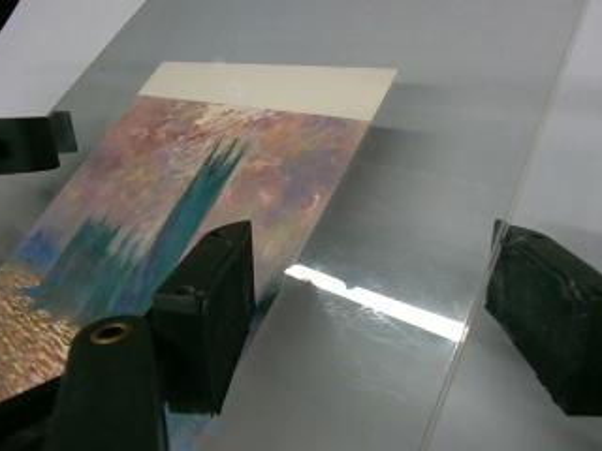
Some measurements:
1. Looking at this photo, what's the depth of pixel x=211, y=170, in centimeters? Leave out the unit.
14.3
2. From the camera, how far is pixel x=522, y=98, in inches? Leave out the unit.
5.2
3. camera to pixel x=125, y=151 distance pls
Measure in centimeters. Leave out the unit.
17.7
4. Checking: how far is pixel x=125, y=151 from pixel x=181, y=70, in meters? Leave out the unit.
0.047
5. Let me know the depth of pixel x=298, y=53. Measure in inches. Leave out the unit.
7.8
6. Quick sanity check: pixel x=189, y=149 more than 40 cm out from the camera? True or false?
false
